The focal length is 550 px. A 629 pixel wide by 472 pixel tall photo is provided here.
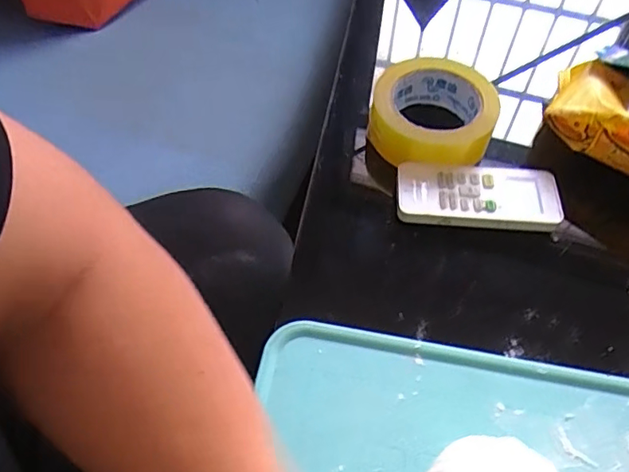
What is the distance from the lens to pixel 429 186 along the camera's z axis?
0.450 metres

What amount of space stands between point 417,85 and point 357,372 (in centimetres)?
27.6

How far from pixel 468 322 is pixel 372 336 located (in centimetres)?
7.3

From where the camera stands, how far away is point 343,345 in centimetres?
38.5

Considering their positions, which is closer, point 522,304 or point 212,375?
point 212,375

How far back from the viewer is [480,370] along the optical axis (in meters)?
0.378

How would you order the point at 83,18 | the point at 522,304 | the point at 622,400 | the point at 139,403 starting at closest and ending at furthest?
the point at 139,403
the point at 622,400
the point at 522,304
the point at 83,18

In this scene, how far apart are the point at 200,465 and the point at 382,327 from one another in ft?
0.644

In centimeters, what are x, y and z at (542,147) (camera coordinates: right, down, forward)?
(22.3, -8.7, 53.6)

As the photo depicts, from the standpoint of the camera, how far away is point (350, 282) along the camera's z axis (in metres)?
0.426

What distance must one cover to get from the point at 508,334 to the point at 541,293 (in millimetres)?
47

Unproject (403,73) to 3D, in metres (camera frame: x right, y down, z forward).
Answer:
(0.080, -0.147, 0.495)

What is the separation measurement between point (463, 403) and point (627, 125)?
0.844ft

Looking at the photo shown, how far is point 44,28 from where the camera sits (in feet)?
2.262

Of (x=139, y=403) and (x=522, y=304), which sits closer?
(x=139, y=403)

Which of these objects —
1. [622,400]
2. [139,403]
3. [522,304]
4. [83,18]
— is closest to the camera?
[139,403]

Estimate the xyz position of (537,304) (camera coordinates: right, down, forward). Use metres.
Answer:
(0.167, 0.052, 0.410)

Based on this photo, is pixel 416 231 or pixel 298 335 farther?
pixel 416 231

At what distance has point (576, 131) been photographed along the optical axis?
0.467 meters

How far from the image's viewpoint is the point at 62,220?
0.206m

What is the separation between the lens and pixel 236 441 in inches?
9.32

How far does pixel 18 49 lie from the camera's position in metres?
0.705

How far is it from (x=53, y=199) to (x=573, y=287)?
0.367m
